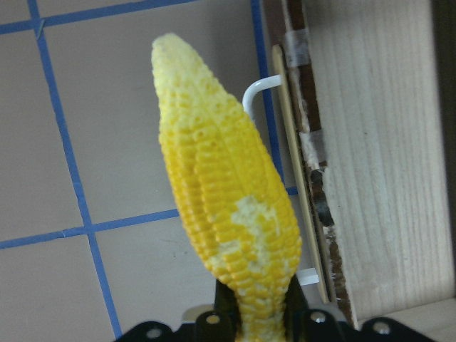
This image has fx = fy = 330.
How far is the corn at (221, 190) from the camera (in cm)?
12.8
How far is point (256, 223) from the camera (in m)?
0.12
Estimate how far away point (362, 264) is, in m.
0.30
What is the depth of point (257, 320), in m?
0.11
